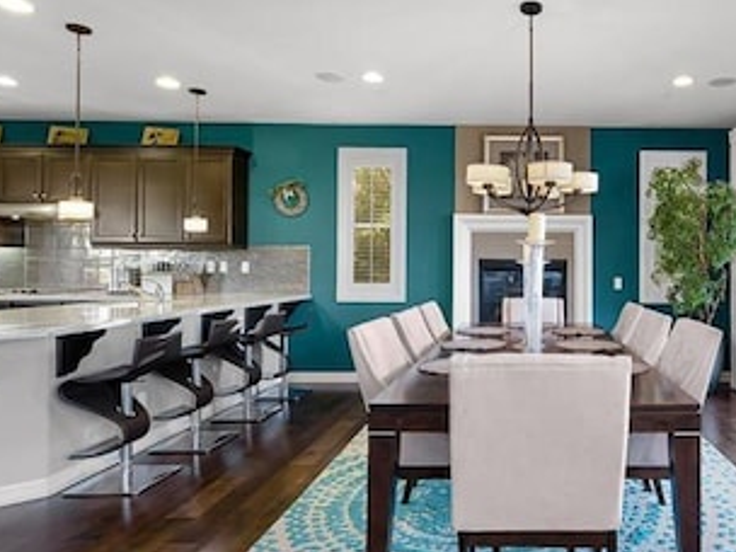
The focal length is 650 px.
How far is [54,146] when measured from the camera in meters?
7.13

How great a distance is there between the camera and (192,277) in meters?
7.27

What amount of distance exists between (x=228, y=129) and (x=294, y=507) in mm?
4647

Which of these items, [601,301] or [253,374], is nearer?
[253,374]

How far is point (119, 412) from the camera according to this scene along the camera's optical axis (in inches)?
154

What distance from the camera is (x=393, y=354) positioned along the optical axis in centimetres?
307

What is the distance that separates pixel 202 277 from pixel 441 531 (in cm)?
488

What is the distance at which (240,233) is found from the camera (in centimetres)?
704

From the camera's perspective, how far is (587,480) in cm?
189

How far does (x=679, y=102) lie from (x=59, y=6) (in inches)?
177

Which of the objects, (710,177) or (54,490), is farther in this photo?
(710,177)

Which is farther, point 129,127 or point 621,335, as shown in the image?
point 129,127

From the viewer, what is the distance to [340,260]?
689 cm

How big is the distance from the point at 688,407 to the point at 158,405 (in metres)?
3.81

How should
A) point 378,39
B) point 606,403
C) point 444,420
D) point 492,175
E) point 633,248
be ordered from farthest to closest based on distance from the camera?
point 633,248
point 378,39
point 492,175
point 444,420
point 606,403

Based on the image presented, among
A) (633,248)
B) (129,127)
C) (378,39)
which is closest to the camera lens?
(378,39)

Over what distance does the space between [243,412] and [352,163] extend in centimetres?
267

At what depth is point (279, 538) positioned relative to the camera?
10.0ft

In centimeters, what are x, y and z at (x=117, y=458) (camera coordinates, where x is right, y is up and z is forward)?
(-142, -109, 445)

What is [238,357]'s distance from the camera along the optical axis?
5199 mm

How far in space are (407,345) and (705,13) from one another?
8.23 feet

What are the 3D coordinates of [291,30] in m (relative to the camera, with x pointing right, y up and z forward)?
(-0.43, 1.53, 4.24)

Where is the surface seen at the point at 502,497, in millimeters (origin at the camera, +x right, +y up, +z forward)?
(417, -673, 1958)
